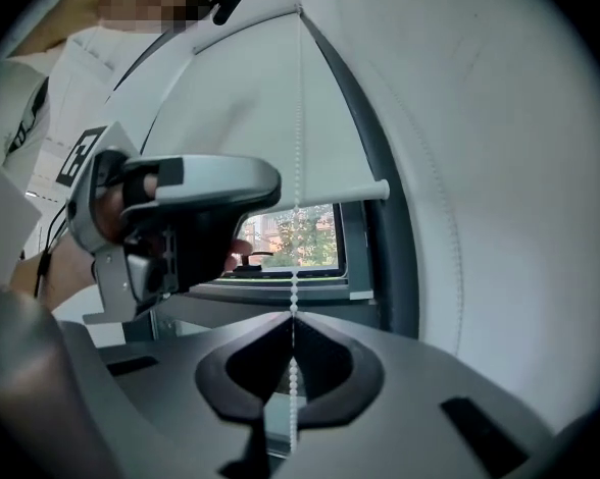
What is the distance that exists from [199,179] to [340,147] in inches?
7.75

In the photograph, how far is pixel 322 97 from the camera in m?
0.227

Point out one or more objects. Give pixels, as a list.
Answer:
- bead chain (299, 143)

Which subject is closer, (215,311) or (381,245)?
(381,245)

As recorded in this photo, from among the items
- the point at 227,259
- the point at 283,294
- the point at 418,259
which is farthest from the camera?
the point at 283,294

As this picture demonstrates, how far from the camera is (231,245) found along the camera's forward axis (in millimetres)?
122

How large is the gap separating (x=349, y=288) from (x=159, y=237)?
0.738 ft

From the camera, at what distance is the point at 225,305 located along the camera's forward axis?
10.22 inches

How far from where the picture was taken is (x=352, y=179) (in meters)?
0.187

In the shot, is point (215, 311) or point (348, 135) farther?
point (215, 311)

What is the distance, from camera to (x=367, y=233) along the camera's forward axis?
0.211 metres

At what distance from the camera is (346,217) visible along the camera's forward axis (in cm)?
21.9

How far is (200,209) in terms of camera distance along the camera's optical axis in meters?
0.086

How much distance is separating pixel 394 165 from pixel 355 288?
0.580 ft

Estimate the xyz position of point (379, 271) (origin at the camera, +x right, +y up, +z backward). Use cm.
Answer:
(11.0, -4.5, -19.9)

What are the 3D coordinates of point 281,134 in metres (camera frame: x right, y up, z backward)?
(-0.032, 0.182, -0.232)

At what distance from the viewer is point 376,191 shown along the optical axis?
0.576 ft

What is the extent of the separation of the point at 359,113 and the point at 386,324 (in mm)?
319
